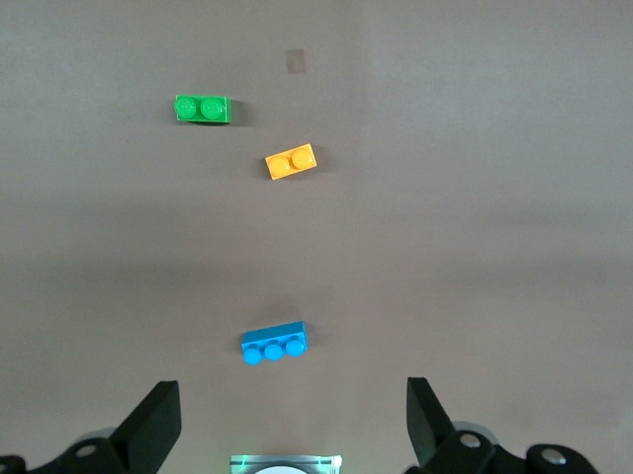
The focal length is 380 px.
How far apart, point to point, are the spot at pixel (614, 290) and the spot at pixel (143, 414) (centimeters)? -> 73.5 centimeters
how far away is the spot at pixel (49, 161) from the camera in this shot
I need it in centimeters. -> 52.0 centimeters
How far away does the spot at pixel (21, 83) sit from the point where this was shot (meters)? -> 0.493 meters
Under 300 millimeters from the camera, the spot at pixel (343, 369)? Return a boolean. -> false
